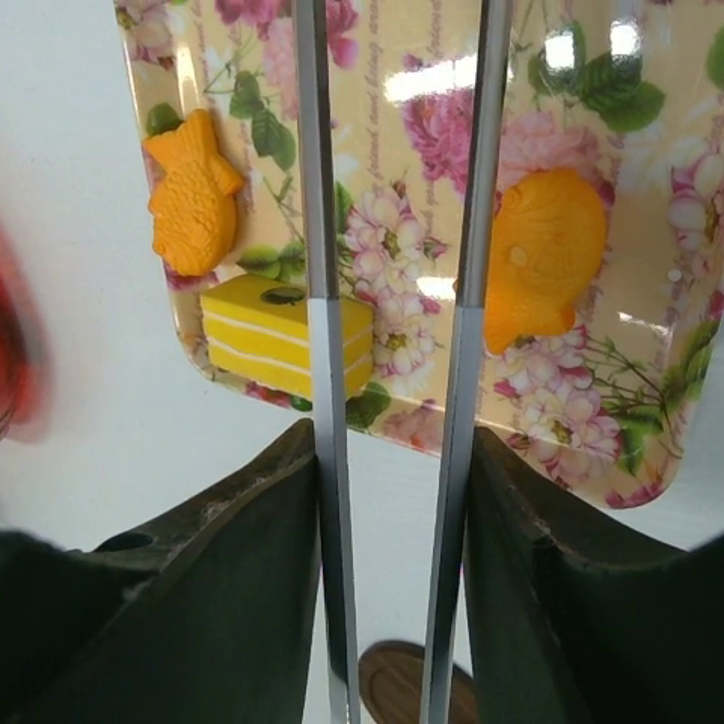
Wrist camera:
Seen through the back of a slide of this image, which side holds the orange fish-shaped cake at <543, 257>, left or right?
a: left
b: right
a

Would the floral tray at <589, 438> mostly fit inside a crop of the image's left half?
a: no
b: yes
a

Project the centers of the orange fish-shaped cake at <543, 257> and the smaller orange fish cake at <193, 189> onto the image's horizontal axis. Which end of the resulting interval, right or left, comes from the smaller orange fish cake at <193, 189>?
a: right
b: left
b

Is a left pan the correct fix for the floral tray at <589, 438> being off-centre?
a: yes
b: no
b

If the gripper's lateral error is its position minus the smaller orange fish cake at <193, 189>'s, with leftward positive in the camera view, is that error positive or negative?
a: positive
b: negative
b

